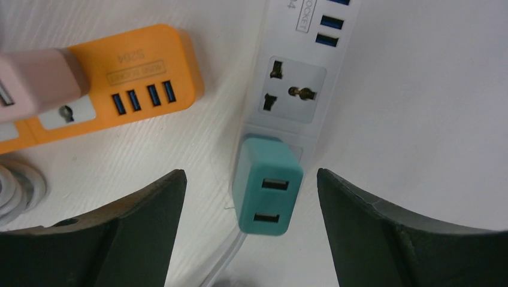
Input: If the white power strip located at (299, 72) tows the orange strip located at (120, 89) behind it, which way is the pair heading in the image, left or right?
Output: right
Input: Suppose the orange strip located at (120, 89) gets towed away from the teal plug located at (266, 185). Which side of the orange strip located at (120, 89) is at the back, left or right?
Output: right
